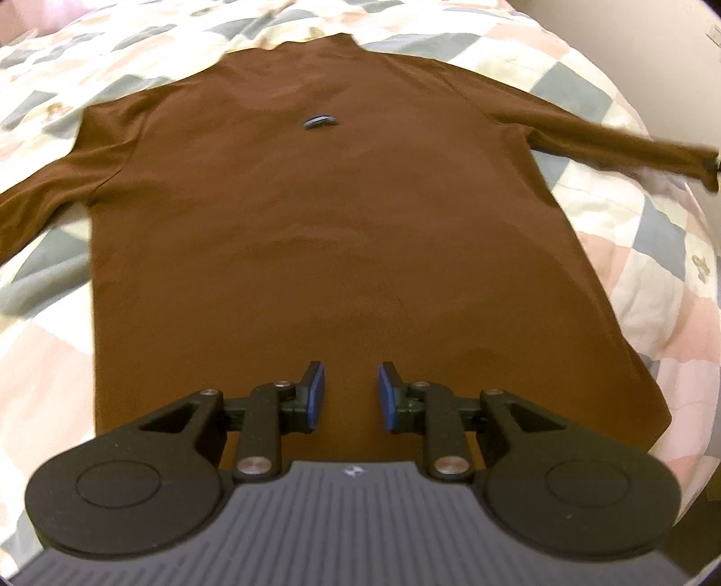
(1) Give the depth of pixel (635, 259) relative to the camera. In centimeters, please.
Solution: 27.9 centimeters
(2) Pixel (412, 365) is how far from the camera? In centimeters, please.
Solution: 19.5 centimeters
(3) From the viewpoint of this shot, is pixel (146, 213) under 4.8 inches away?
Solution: no
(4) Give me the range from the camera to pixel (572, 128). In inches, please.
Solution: 13.3 inches
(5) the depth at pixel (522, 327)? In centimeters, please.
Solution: 21.5 centimeters
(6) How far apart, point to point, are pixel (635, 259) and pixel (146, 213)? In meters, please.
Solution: 0.484 meters
